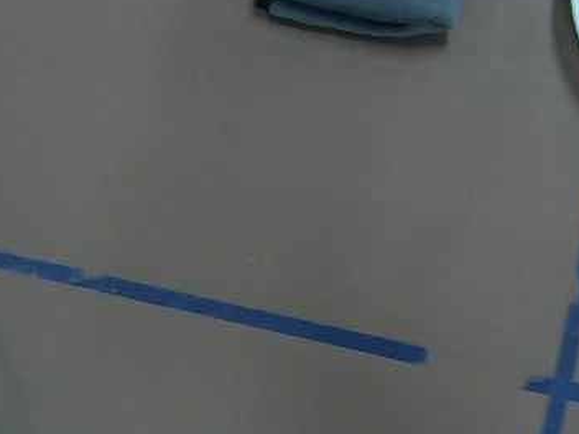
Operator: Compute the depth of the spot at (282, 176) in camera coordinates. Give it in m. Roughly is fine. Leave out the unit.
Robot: 0.42
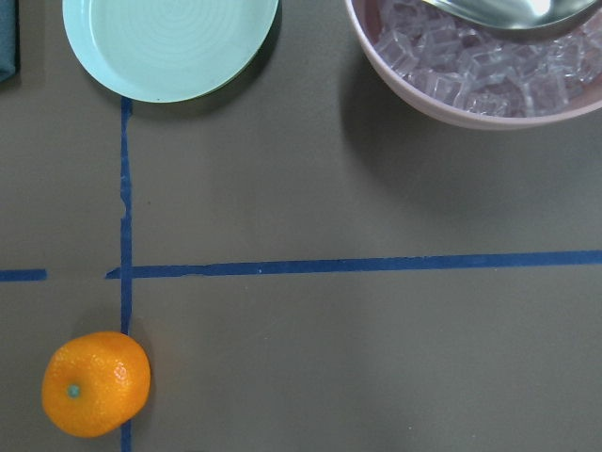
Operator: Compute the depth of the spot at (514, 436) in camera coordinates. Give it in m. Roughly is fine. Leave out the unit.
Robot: 0.32
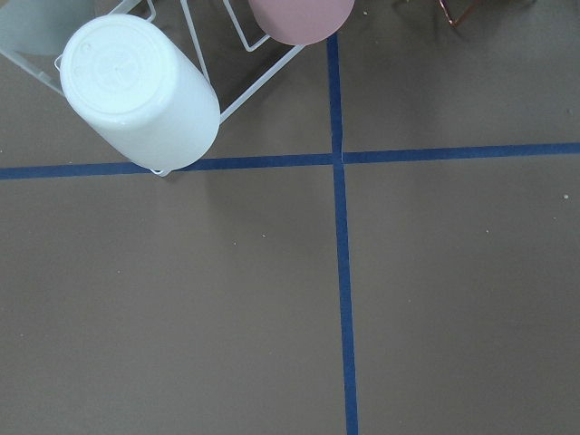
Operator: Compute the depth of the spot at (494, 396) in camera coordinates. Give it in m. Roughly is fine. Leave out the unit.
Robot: 0.36
